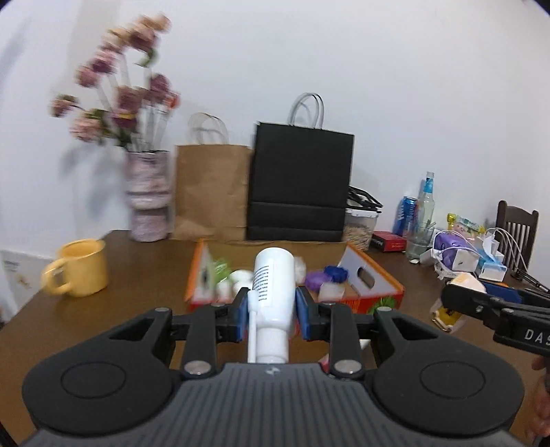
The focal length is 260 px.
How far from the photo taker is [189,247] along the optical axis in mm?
633

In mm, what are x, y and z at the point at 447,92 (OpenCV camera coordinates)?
(635, -502, 678)

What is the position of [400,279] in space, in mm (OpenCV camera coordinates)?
(308, 120, 562)

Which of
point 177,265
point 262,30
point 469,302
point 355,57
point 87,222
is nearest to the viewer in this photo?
point 469,302

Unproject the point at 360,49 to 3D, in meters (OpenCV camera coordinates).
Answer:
(0.268, -0.562, 0.622)

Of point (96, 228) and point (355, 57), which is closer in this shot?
point (355, 57)

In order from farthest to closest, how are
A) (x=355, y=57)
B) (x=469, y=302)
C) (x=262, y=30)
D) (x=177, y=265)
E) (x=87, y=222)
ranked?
(x=87, y=222)
(x=355, y=57)
(x=262, y=30)
(x=177, y=265)
(x=469, y=302)

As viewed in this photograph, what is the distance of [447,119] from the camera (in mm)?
710

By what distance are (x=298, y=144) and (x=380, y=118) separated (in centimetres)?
31.9

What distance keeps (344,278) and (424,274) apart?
0.841ft

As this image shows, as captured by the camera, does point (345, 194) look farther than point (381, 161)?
No

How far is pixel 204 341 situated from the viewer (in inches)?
2.90

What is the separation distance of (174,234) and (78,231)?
408 mm

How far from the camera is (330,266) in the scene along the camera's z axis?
1.785 ft

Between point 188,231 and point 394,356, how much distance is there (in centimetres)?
66.7

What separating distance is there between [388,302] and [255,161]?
434 mm

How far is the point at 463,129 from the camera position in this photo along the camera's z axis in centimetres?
72.5

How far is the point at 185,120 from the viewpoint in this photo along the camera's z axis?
2.126 ft

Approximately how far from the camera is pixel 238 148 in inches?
25.19

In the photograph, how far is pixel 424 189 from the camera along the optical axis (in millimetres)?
756

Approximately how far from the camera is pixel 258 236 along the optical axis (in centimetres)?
65.9

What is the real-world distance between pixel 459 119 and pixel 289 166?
2.346ft

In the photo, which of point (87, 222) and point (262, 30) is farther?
point (87, 222)
